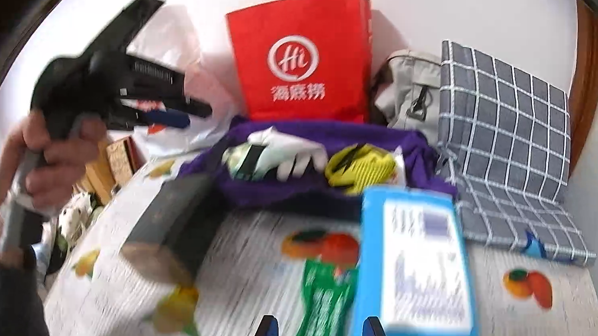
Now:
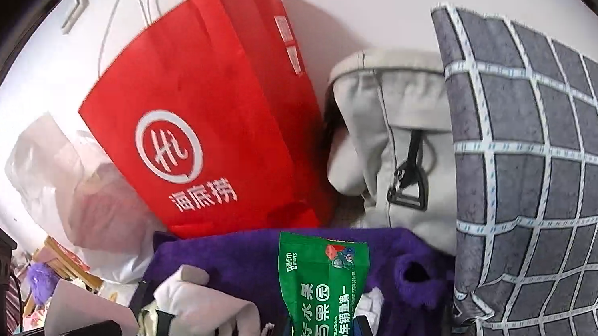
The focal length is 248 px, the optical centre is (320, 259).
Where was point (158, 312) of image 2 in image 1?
[251, 146]
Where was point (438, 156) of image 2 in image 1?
[433, 99]
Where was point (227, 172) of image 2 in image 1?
[325, 81]
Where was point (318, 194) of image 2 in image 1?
[365, 110]
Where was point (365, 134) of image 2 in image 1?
[400, 84]
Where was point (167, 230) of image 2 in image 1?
[246, 115]
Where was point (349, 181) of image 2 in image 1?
[386, 105]
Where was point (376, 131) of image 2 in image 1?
[406, 84]
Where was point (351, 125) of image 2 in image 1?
[395, 79]
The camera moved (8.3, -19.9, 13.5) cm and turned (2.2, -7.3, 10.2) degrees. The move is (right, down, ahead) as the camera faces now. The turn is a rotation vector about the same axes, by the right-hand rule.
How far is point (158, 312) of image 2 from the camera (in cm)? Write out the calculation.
Same point in image 1: (251, 146)
Lens distortion: too large to triangulate
Depth ≈ 21.8 cm
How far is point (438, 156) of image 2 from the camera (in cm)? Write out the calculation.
Same point in image 1: (433, 99)
Lens distortion: too large to triangulate
Depth ≈ 15.2 cm
